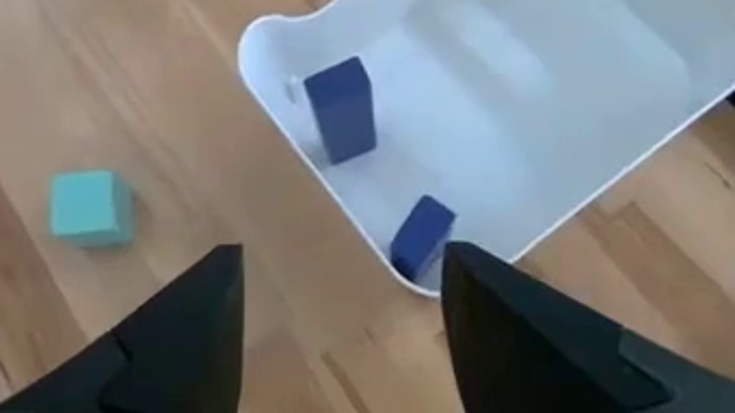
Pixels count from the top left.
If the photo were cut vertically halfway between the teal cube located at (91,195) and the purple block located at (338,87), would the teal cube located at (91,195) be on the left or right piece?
Left
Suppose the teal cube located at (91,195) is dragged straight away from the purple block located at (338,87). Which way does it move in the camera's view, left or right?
Left
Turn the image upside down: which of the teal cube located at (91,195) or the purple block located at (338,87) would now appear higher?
The teal cube
